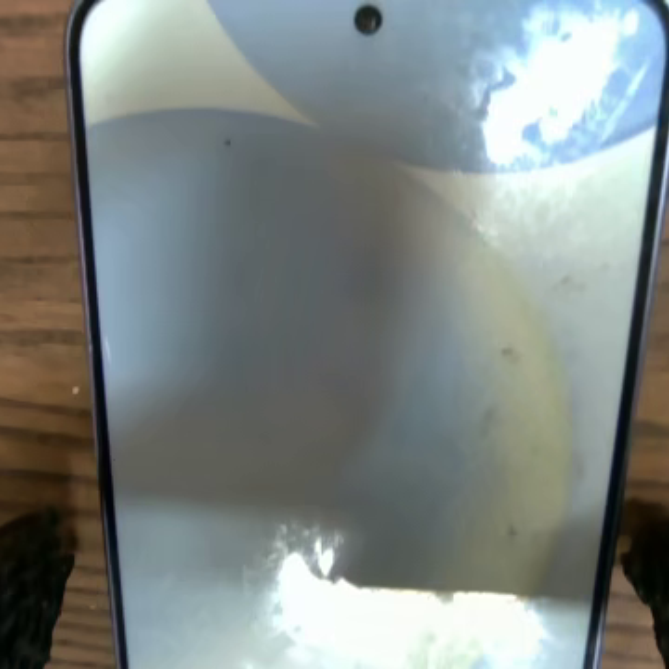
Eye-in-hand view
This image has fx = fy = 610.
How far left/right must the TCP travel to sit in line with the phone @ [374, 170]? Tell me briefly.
6mm right to line up with the phone @ [374, 170].
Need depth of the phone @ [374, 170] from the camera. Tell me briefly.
Close to 84mm.
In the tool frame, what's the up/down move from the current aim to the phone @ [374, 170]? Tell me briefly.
Just 56mm up.
